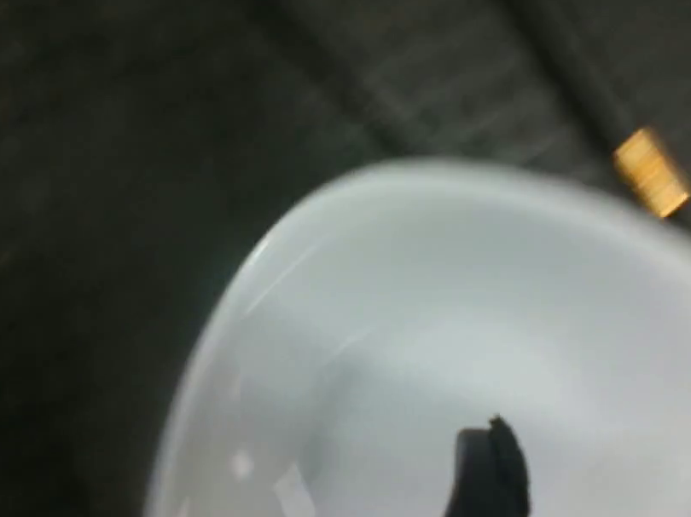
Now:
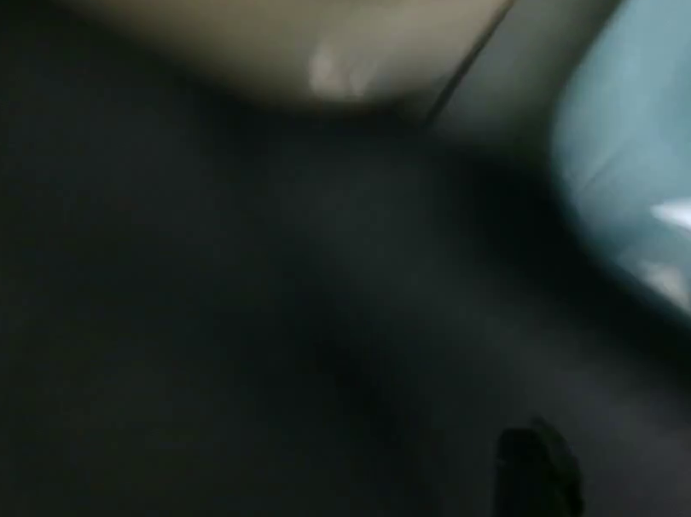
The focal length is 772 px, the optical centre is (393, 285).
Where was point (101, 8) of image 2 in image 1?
out of view
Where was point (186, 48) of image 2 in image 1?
out of view
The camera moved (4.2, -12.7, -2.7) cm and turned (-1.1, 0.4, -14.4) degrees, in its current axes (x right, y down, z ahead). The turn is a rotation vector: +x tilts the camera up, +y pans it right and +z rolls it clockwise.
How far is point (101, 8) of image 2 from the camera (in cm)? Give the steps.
Same point in image 1: out of view, so can't triangulate
Depth: about 20.9 cm
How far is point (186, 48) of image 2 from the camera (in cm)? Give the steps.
Same point in image 1: out of view, so can't triangulate
Depth: about 21.0 cm
